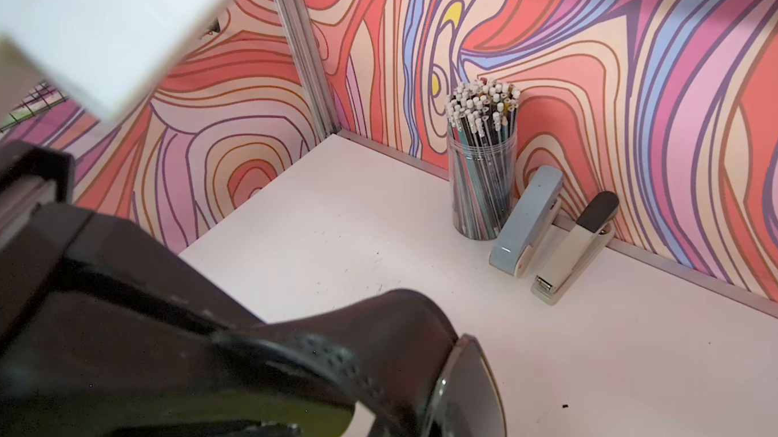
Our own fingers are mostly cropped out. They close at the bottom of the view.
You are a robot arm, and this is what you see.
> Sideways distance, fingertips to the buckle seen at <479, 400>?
My estimate is 1.6cm right.
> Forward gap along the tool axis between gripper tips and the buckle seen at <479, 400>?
I'd say 1.9cm.
